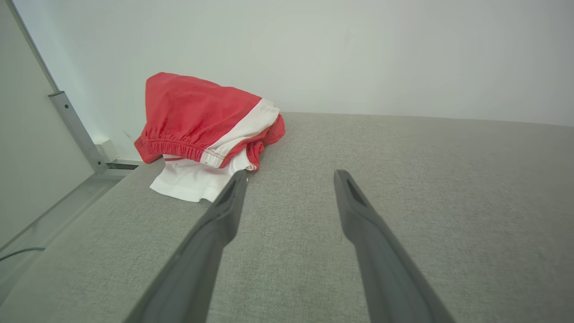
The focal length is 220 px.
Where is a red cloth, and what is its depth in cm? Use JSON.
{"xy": [210, 120], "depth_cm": 27.2}
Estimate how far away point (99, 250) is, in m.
0.22
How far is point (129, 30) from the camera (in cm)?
61.7
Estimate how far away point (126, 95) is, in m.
0.73
